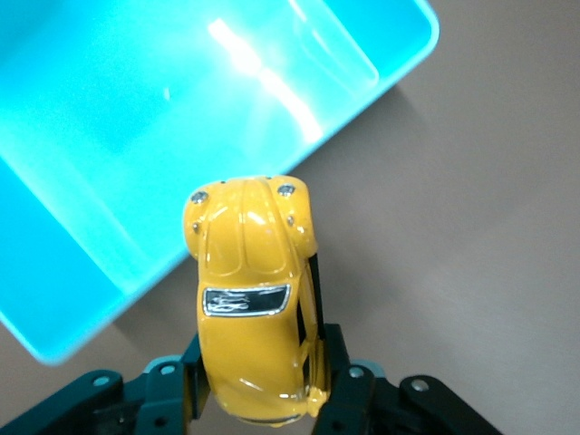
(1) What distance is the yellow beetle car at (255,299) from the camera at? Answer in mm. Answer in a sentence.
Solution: The depth of the yellow beetle car at (255,299) is 116 mm.
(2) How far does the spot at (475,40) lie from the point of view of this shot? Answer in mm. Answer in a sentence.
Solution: The spot at (475,40) appears at a camera distance of 286 mm.
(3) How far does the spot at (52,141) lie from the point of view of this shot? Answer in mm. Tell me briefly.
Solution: The depth of the spot at (52,141) is 312 mm.
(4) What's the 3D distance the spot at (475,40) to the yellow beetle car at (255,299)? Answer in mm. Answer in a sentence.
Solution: The segment joining the spot at (475,40) and the yellow beetle car at (255,299) has a length of 293 mm.
